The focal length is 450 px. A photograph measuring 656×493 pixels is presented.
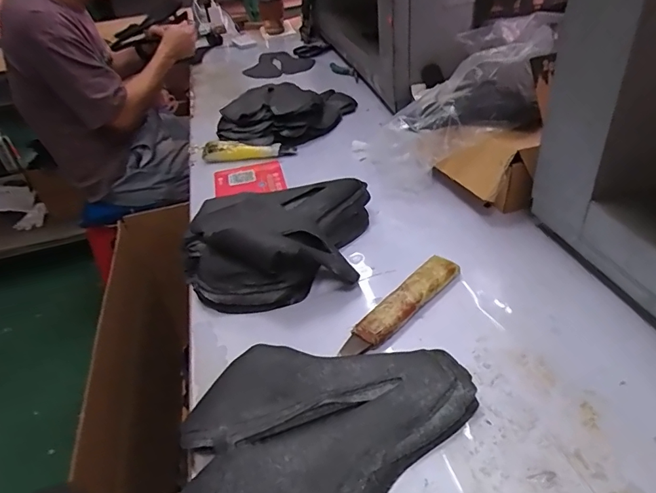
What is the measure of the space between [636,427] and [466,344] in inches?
6.16

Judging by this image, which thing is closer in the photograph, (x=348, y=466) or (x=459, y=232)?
(x=348, y=466)

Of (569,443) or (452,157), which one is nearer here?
(569,443)

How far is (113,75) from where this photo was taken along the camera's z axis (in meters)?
1.215

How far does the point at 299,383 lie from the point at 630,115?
41.3 centimetres

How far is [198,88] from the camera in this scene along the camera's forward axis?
3.976ft

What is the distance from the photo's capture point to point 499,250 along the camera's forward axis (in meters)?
0.606

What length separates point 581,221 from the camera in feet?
1.706

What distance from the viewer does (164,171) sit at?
1.399 metres

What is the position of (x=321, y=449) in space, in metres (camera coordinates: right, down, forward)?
(-0.005, 0.169, 0.378)

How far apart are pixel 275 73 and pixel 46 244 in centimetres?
146.4

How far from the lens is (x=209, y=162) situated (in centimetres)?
87.1

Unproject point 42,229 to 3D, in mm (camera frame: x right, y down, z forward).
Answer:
(-1330, -81, 2120)

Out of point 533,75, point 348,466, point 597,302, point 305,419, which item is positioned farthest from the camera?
point 533,75

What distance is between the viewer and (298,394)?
0.416 m

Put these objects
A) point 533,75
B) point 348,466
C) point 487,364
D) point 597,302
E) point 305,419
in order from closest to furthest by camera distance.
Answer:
point 348,466 < point 305,419 < point 487,364 < point 597,302 < point 533,75

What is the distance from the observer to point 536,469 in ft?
1.208

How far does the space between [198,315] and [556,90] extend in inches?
19.53

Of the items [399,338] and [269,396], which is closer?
[269,396]

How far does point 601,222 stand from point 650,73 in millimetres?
152

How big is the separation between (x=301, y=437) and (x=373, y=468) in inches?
2.64

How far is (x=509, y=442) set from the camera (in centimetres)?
38.9

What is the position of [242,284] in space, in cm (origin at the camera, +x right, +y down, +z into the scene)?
(-10.0, 4.5, 53.2)
